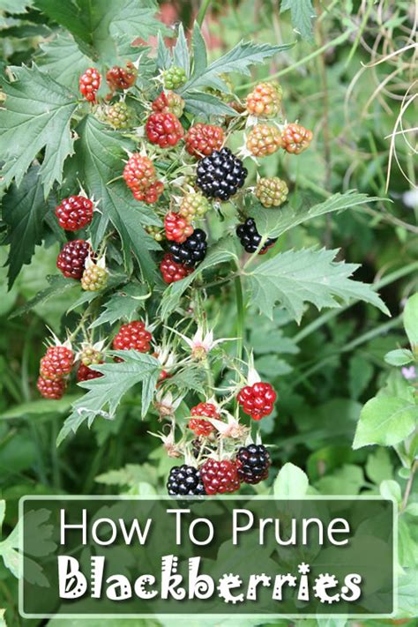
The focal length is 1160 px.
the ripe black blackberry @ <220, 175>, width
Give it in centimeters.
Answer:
2.0 centimeters
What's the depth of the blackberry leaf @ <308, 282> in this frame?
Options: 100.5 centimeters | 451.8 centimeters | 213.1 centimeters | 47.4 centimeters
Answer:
47.4 centimeters
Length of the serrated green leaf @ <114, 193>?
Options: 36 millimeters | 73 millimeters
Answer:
73 millimeters
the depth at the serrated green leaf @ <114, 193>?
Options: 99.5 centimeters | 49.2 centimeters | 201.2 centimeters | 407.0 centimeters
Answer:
49.2 centimeters
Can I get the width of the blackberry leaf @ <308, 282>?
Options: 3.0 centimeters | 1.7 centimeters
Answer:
3.0 centimeters
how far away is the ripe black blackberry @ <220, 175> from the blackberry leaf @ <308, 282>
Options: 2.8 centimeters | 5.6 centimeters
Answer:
5.6 centimeters
